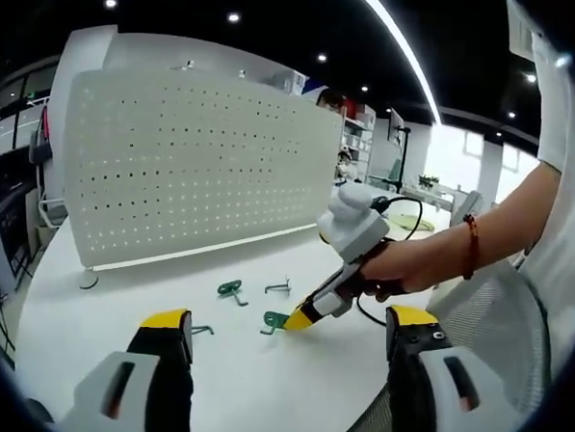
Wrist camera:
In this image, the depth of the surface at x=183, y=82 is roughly 27 centimetres.
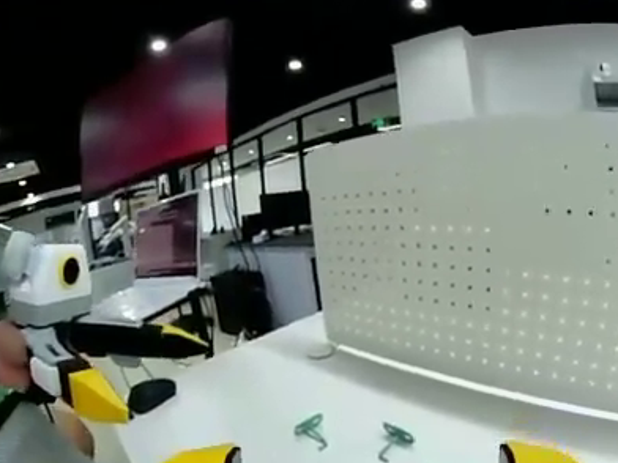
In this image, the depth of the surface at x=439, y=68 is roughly 248 centimetres.
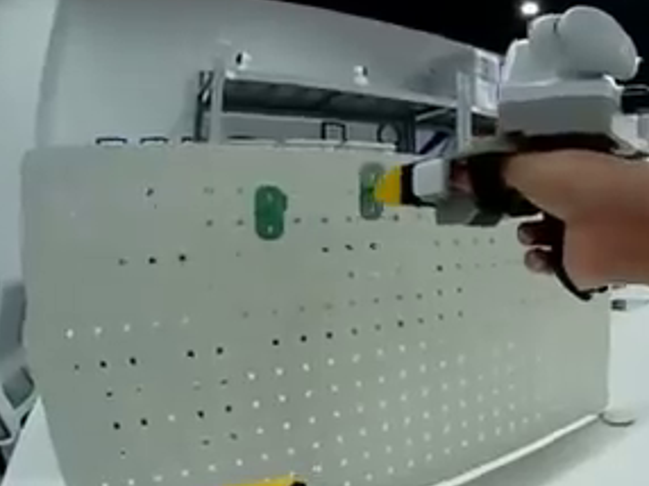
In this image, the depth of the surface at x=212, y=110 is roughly 216 centimetres.
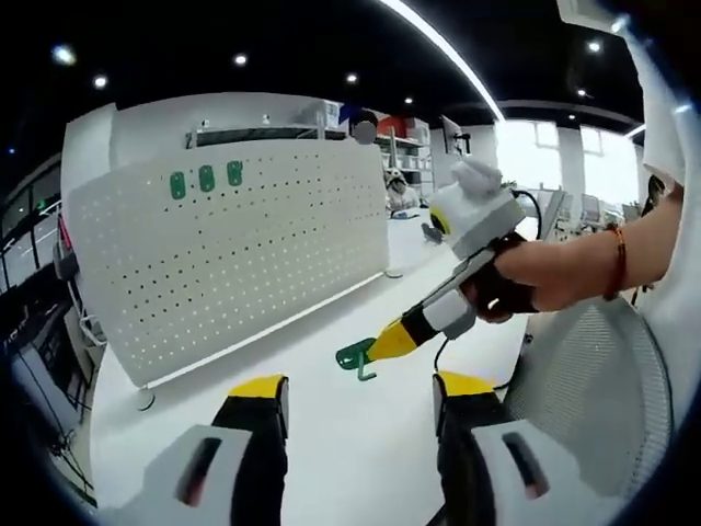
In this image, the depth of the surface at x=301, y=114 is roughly 270 centimetres.
